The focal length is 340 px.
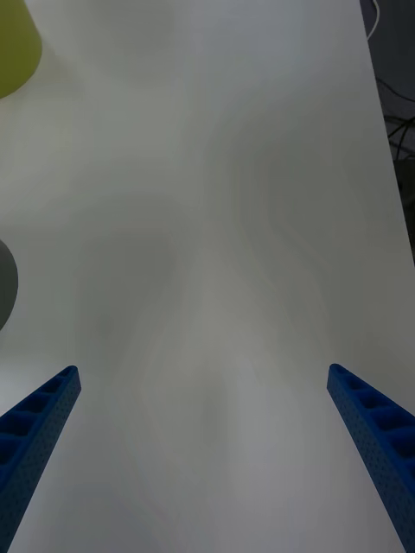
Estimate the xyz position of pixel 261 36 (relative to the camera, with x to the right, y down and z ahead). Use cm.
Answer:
(7.0, -30.8, 42.9)

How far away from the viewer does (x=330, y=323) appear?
340 millimetres

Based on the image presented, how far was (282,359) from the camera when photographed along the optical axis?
0.34 m

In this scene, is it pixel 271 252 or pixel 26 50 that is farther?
pixel 26 50

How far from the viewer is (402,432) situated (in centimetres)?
10.5

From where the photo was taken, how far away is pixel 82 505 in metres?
0.32

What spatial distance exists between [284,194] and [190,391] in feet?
0.77

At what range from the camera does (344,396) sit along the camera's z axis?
0.13 meters

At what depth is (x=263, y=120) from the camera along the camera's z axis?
40.2 centimetres

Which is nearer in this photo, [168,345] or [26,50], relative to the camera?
[168,345]

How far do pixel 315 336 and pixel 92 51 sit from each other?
455mm

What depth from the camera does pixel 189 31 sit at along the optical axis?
440mm

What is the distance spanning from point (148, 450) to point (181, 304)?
0.478 ft

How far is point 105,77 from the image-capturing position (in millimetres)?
434

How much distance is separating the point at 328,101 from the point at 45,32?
0.39 meters

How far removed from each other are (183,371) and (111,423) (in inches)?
3.48

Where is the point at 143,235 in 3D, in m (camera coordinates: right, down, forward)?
(-0.070, -0.048, 0.378)

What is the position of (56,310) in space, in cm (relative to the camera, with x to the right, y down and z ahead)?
(-16.3, 3.5, 36.8)

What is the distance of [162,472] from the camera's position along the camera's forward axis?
12.65 inches

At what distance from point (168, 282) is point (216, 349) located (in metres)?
0.09
